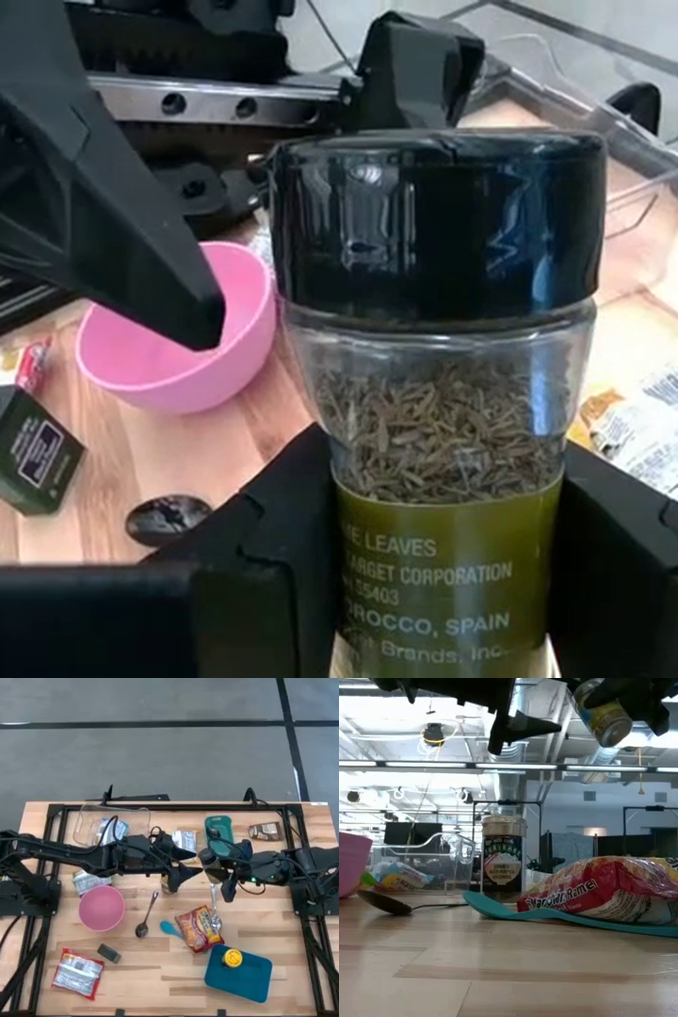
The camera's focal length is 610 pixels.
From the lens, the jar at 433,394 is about 7 cm away.
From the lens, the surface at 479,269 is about 6 cm away.
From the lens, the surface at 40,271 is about 12 cm away.
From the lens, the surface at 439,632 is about 7 cm away.
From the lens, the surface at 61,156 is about 11 cm away.
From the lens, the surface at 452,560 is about 7 cm away.
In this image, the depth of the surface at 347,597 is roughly 8 cm.
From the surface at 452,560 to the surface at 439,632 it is 1 cm.
